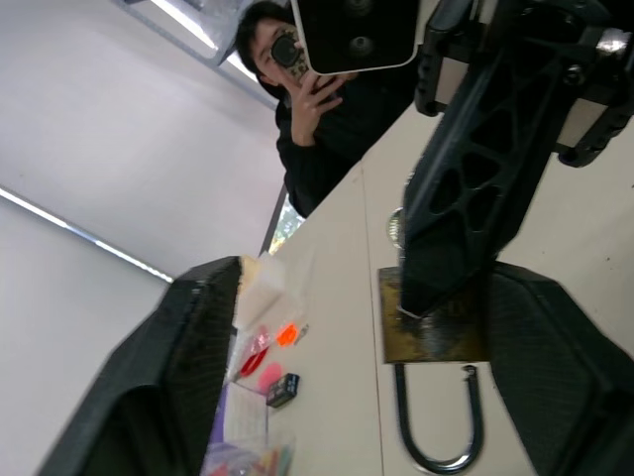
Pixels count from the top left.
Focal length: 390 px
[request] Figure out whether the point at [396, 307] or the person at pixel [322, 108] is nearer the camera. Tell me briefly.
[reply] Looks like the point at [396, 307].
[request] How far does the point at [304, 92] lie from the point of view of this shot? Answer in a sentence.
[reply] It's roughly 33.6 inches from the lens.
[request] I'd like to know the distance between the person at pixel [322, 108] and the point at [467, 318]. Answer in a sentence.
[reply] I get 32.8 inches.
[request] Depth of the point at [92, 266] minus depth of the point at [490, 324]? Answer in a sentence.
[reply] The point at [92, 266] is 32.6 inches farther back.
